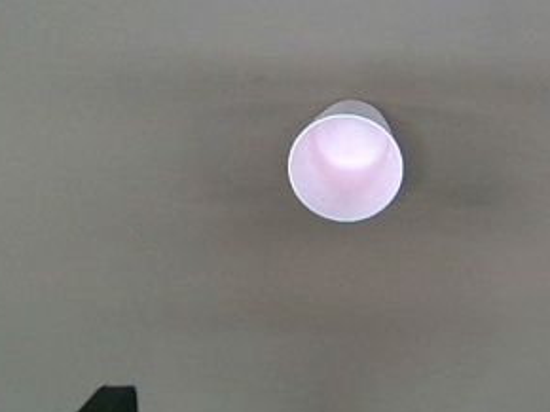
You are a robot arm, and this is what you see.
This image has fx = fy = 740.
depth of the cup at (348, 166)
a. 22.4 cm
b. 35.0 cm
c. 54.8 cm
d. 85.8 cm
Answer: c
Is it more than 40 cm from the camera to the spot at (274, 367)?
a. Yes
b. No
Answer: a
Along the viewing direction, how far away is the spot at (61, 236)?
a. 40.4 cm
b. 62.8 cm
Answer: b
Tell me how far it is between the cup at (348, 166) and the spot at (61, 236).
a. 24.0 cm
b. 12.2 cm
c. 47.2 cm
Answer: a
How far does the spot at (302, 281) lie from the point of view of this shot?
a. 61.5 cm
b. 38.3 cm
c. 98.5 cm
Answer: a
Need depth of the spot at (50, 251) from the camera.
a. 92.5 cm
b. 63.4 cm
Answer: b
What's the spatial distance between the spot at (50, 251) and the spot at (274, 367)?
a. 8.5 cm
b. 13.2 cm
c. 20.5 cm
d. 31.7 cm
Answer: c
